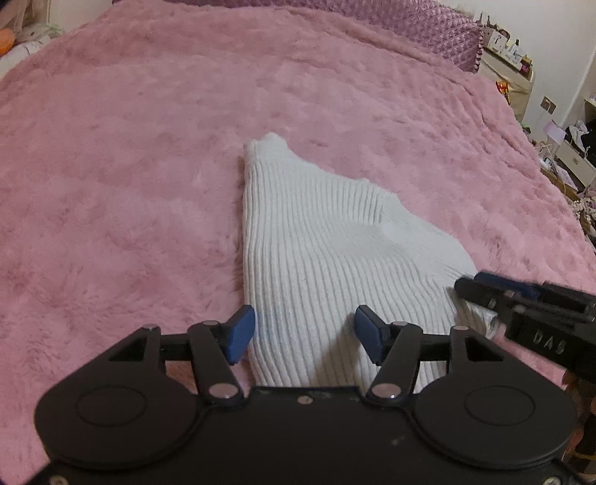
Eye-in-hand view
Query: If I drew a straight line from the surface at [112, 101] to the surface at [337, 179], how long would it be? Give it in mm. Return JSON.
Result: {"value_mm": 427}
Query: If I drew a straight line from the surface at [402, 31] to the surface at [231, 240], how long would it be? Give it in mm. Return JSON.
Result: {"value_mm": 1448}
Query: If I drew a straight line from the surface at [514, 75] to the surface at [514, 129], how long would it be? Give it in mm. Return JSON.
Result: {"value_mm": 770}
Query: For this image, determine the depth of the surface at [402, 31]. Give it in mm. Return JSON.
Result: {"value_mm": 1037}
Query: What is the depth value of the surface at [112, 101]? Give it in mm. Return JSON.
Result: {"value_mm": 359}
Query: I want to know how far the surface at [514, 75] is from the camera. Give it in mm. Return JSON.
Result: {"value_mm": 1089}
